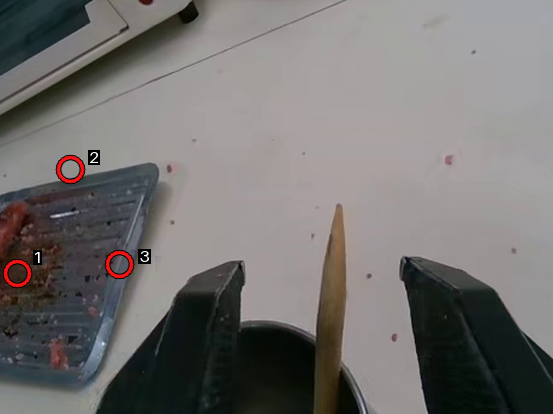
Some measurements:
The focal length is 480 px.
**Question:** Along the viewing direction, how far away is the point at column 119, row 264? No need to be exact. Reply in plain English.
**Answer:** The camera is separated from the point at column 119, row 264 by 11 inches.

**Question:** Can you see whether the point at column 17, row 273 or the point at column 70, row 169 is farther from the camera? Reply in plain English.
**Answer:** Between the point at column 17, row 273 and the point at column 70, row 169, the greater distance from the camera belongs to the point at column 70, row 169.

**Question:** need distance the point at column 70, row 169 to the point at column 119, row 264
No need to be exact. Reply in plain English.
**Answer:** The point at column 70, row 169 and the point at column 119, row 264 sit about 6 inches from each other.

